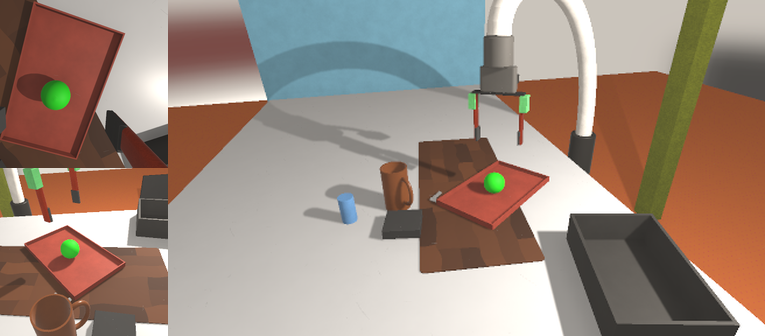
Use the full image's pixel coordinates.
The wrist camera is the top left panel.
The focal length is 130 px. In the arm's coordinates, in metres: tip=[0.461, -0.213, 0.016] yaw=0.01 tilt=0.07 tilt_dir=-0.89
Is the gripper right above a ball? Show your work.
Ball: at (55, 94)
Where the gripper would land: (57, 94)
Error right in the image: about -0.004 m
Error up in the image: about -0.001 m
Image right, in the arm's axes = (cos(yaw), sin(yaw)) = (cos(0.01), sin(0.01)) = (1.000, 0.010)
Image up, in the arm's axes = (-sin(yaw), cos(yaw)) = (-0.010, 1.000)
Move = error right * image right + error up * image up = -0.004 * (1.000, 0.010) + (-0.001) * (-0.010, 1.000) = (-0.004, -0.001) m
New position = tip + move = (0.461, -0.213) + (-0.004, -0.001) = (0.457, -0.214) m
Length of the move = sqrt((-0.004)^2 + (-0.001)^2) = 0.004 m
Lined up (within 0.02 m)? 0.004 < 0.02, so yes
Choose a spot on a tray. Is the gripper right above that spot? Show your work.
Tray: at (67, 62)
Where the gripper would land: (57, 94)
Error right in the image: about 0.018 m
Error up in the image: about 0.053 m
Image right, in the arm's axes = (cos(yaw), sin(yaw)) = (cos(0.01), sin(0.01)) = (1.000, 0.010)
Image up, in the arm's axes = (-sin(yaw), cos(yaw)) = (-0.010, 1.000)
Move = error right * image right + error up * image up = 0.018 * (1.000, 0.010) + 0.053 * (-0.010, 1.000) = (0.017, 0.053) m
New position = tip + move = (0.461, -0.213) + (0.017, 0.053) = (0.478, -0.160) m
Length of the move = sqrt(0.017^2 + 0.053^2) = 0.056 m
Lined up (within 0.02 m)? 0.056 >= 0.02, so no
